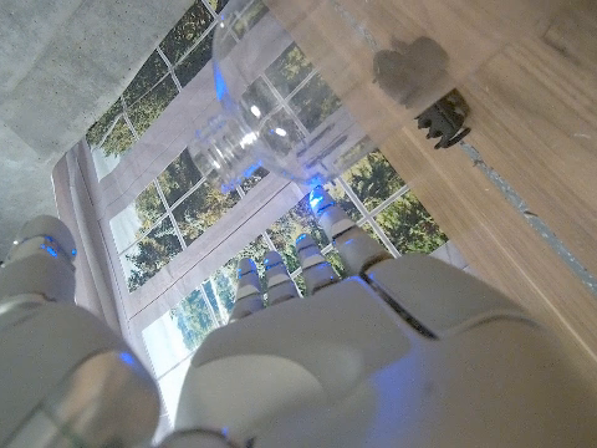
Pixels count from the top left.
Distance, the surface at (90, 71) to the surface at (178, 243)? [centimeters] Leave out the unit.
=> 61.2
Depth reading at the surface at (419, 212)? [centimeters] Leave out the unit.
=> 53.6
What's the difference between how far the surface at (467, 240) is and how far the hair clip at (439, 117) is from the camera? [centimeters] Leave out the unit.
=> 18.7
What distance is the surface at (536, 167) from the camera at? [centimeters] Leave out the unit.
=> 21.8
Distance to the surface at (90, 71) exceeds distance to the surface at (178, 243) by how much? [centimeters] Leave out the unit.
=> 14.0
